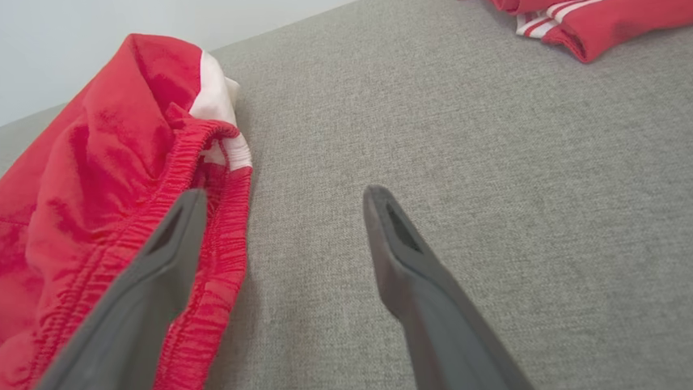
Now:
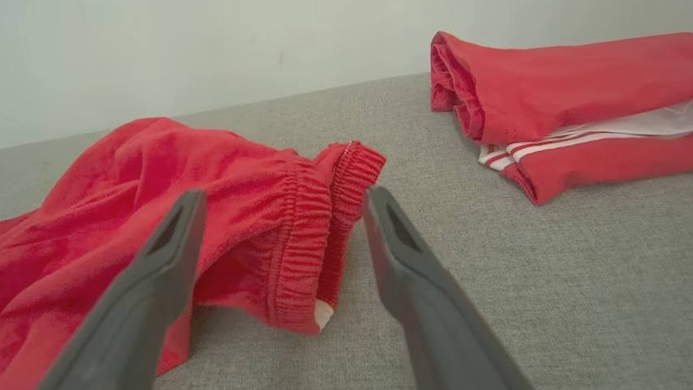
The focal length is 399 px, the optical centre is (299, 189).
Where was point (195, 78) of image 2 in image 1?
[204, 21]
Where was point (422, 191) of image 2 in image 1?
[458, 71]
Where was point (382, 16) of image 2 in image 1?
out of view
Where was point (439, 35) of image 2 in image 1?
out of view
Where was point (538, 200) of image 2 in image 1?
[586, 57]
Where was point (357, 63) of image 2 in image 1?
out of view
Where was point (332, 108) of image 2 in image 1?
[350, 17]
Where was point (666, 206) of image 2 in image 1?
out of view
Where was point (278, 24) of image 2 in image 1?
out of view
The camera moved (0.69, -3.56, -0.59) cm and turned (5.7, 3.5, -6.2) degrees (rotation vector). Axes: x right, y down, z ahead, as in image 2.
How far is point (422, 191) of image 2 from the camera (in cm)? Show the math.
In image 1: (458, 71)
Lens distortion: small
With the camera's turn undone = (458, 71) rotated by (-5.7, -3.5, 6.2) degrees = (436, 131)
Disparity in y = 131 − 191 = -60 px
Pixels from centre = 131 − 189 = -58 px
Depth = (focal length × move down − pixels from centre × move ahead) / disparity = (399 × (-3.56) − (-58) × (-0.59)) / (-60) = (-1420.44 − 34.22) / (-60) = -1454.66 / (-60) = 24.2 cm
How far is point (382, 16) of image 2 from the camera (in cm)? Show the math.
In image 1: out of view, so can't triangulate
Depth ≈ 53.7 cm
